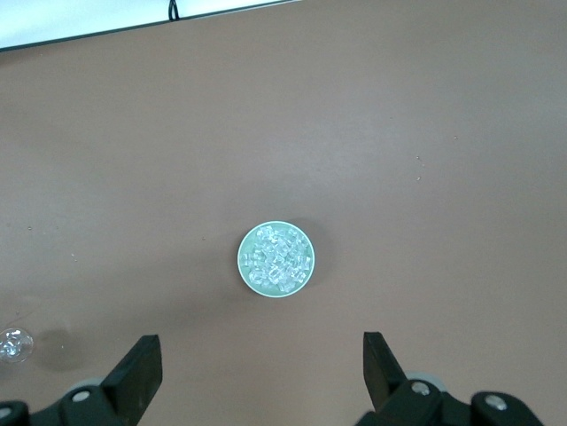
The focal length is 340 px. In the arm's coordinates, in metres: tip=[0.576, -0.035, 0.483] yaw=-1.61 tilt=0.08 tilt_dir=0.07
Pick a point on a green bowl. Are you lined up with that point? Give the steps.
Green bowl: pixel (246, 246)
Going straight down, the gripper lands at: (279, 239)
Gap right in the image ≈ -0.058 m
Gap up in the image ≈ -0.011 m
Image right, in the arm's axes = (cos(yaw), sin(yaw)) = (cos(-1.61), sin(-1.61)) = (-0.039, -0.999)
Image up, in the arm's axes = (-sin(yaw), cos(yaw)) = (0.999, -0.039)
Move = gap right · image right + gap up · image up = -0.058 · (-0.039, -0.999) + (-0.011) · (0.999, -0.039) = (-0.009, 0.058) m
New position = tip + move = (0.576, -0.035) + (-0.009, 0.058) = (0.567, 0.023) m
Length of the move = √((-0.009)² + 0.058²) = 0.059 m
Lined up (within 0.02 m)? 0.059 ≥ 0.02, so no
